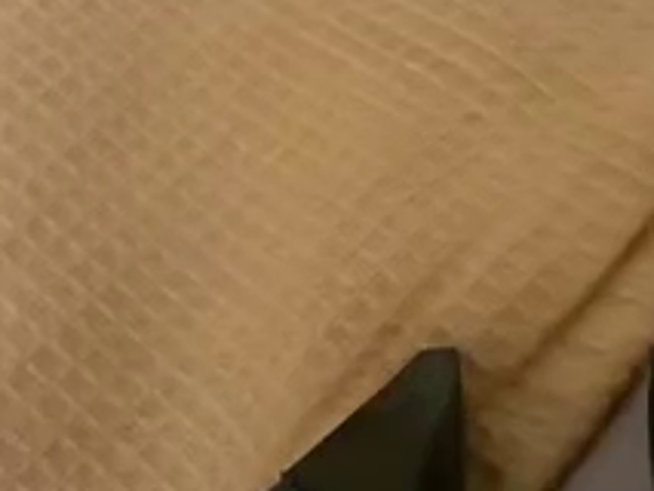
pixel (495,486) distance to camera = 106 millimeters
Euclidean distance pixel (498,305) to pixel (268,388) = 28 millimeters
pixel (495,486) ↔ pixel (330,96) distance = 53 millimeters
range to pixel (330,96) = 128 millimeters
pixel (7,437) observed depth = 121 millimeters
